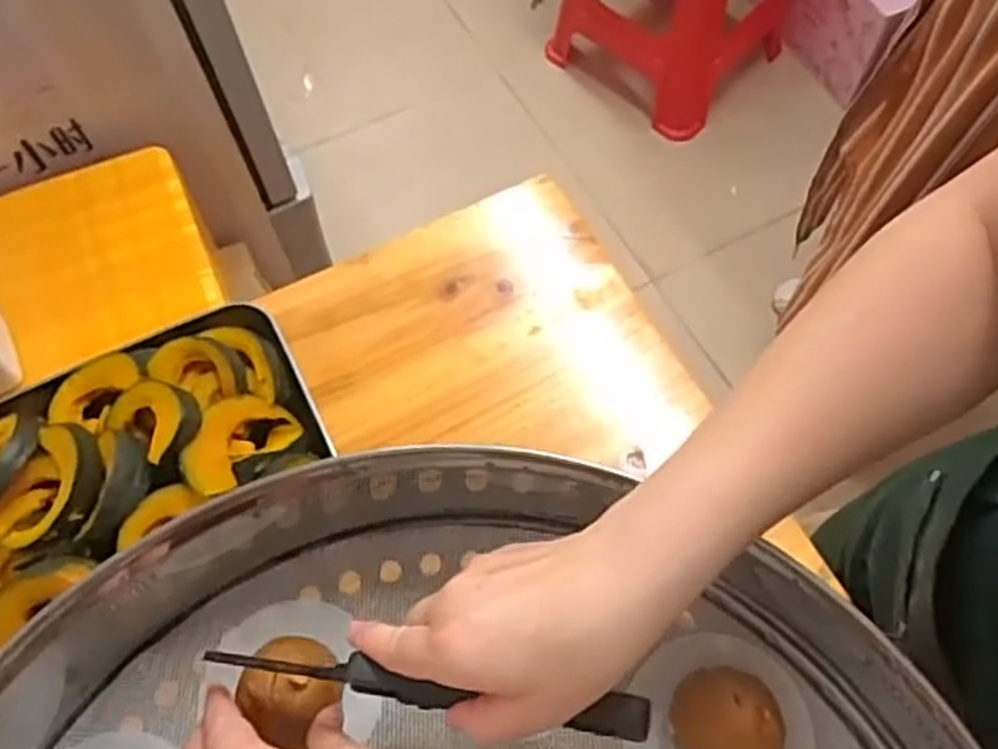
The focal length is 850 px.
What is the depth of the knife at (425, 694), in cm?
38.9
